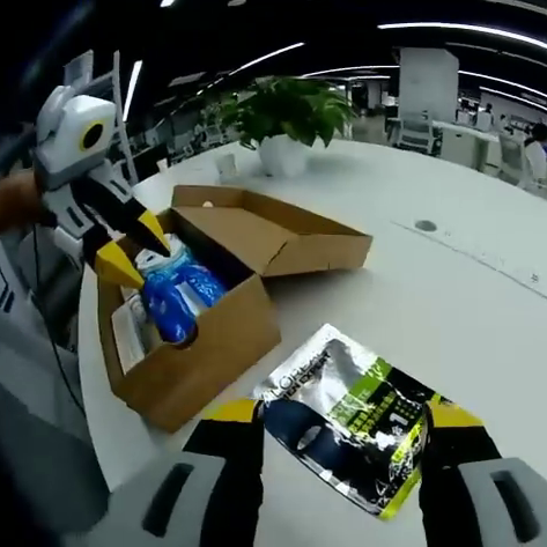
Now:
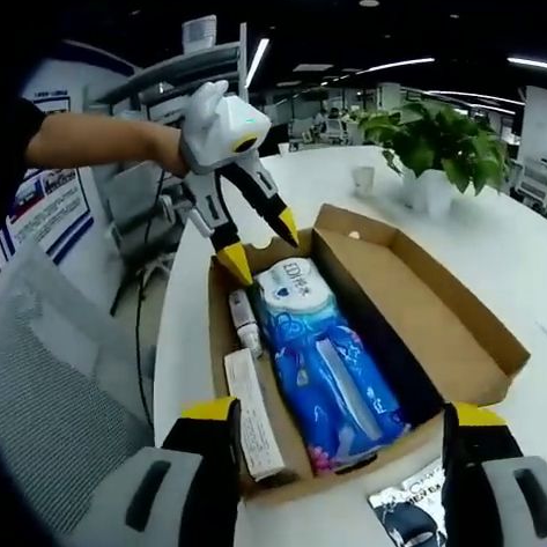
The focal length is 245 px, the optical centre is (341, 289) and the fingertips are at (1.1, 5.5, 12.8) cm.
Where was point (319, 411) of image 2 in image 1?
[177, 326]
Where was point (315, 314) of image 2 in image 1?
[172, 263]
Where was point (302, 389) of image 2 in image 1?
[164, 315]
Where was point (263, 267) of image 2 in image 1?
[137, 250]
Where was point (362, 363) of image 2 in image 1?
[208, 283]
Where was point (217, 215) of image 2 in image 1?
[82, 222]
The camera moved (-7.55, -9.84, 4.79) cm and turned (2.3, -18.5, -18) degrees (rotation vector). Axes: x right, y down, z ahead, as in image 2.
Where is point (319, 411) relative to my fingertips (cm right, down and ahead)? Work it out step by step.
In image 1: (177, 326)
Lens distortion: too large to triangulate
Depth ≈ 18.8 cm
Right of the camera ≈ -1.9 cm
Down from the camera ≈ 10.3 cm
From the fingertips = (right, down, depth) - fingertips = (-1.9, 10.3, 18.8) - (1.1, 5.5, 12.8) = (-3.0, 4.8, 6.0) cm
Between the fingers? no
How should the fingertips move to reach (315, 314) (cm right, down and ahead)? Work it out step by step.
In image 1: (172, 263)
Lens distortion: too large to triangulate
Depth ≈ 26.2 cm
Right of the camera = (x - centre x) * depth / focal length = (315 - 341) * 26.2 / 245 = -2.8 cm
Down from the camera = (y - centre y) * depth / focal length = (314 - 289) * 26.2 / 245 = 2.7 cm
From the fingertips = (right, down, depth) - fingertips = (-2.8, 2.7, 26.2) - (1.1, 5.5, 12.8) = (-3.9, -2.8, 13.4) cm
Between the fingers? no
